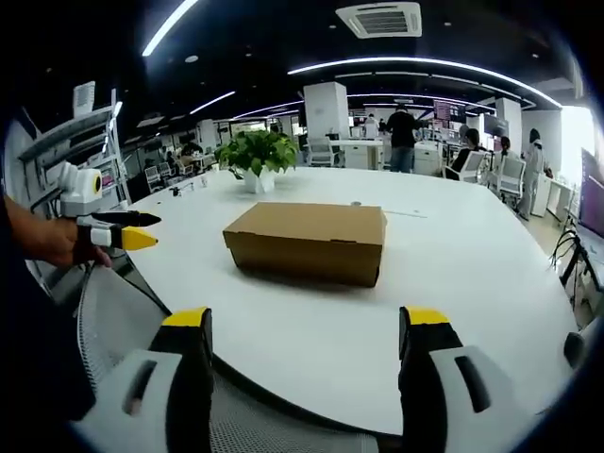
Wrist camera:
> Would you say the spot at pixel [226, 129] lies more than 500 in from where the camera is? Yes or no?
No
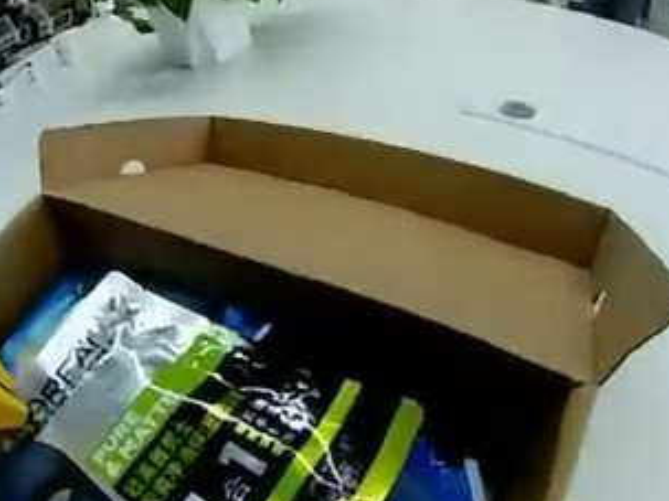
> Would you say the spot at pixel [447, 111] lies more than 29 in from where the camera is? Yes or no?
No
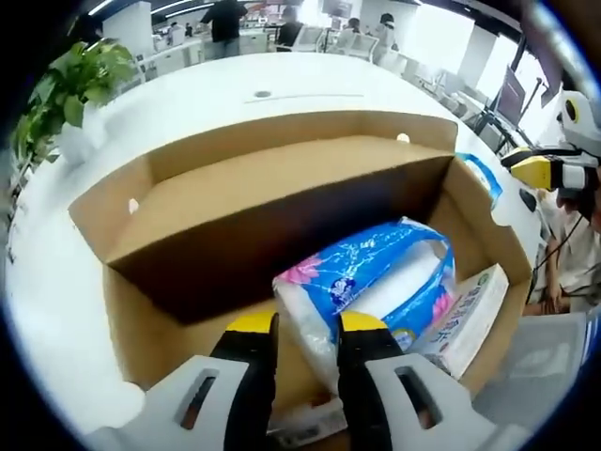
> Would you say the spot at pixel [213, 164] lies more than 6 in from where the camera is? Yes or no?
Yes
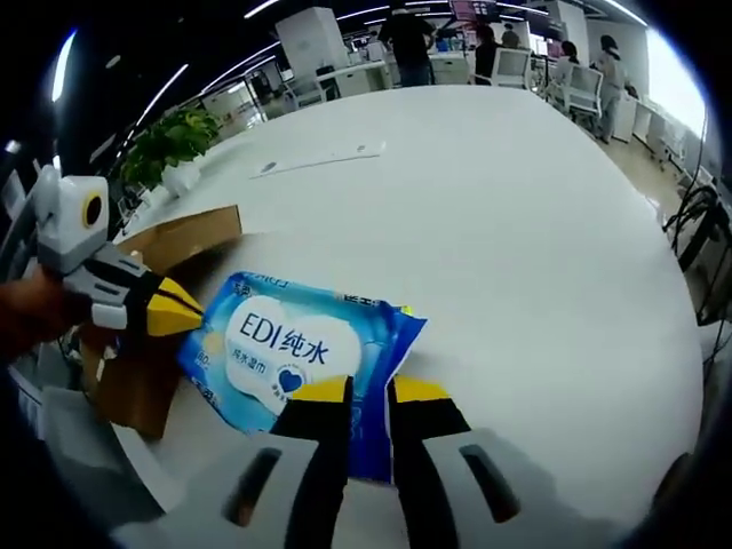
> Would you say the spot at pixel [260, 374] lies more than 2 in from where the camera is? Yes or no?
Yes
